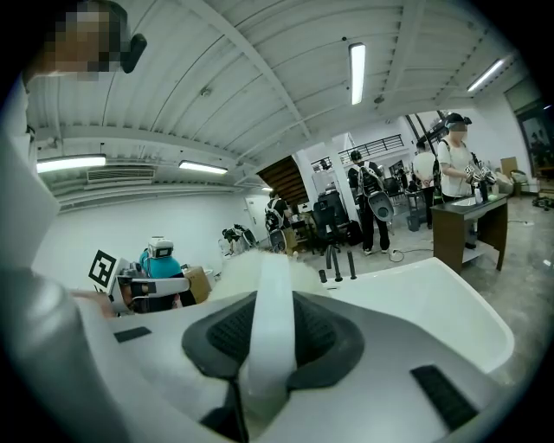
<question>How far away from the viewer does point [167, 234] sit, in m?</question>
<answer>approx. 2.417 metres</answer>
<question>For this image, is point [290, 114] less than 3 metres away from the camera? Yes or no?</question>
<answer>yes</answer>
